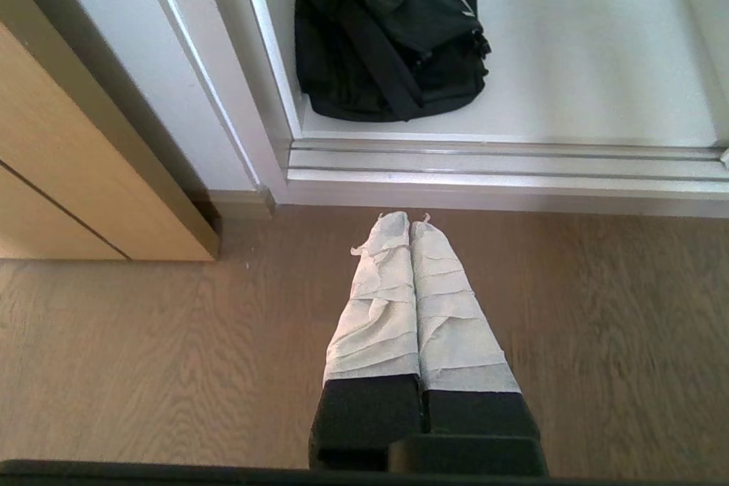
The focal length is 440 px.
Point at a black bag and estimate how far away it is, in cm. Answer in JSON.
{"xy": [391, 52], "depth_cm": 70.5}
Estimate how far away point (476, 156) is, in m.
0.78
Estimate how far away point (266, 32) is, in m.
0.61
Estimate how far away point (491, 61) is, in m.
0.85
